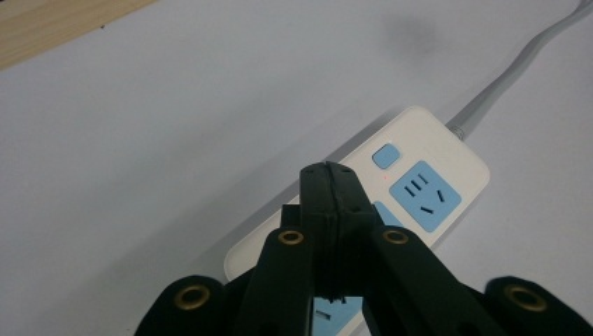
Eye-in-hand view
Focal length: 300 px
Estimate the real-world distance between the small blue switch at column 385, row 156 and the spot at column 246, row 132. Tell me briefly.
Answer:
They're about 3.8 in apart.
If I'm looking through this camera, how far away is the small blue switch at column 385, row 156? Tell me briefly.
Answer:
It's roughly 7.4 in from the lens.
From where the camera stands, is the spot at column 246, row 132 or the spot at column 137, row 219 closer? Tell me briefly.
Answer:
The closer one is the spot at column 137, row 219.
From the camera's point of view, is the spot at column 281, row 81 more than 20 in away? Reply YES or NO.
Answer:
NO.
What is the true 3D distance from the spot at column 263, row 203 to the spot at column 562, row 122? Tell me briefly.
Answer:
Somewhere around 10.2 in.
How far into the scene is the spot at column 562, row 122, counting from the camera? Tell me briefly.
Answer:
The camera is 10.0 in from the spot at column 562, row 122.
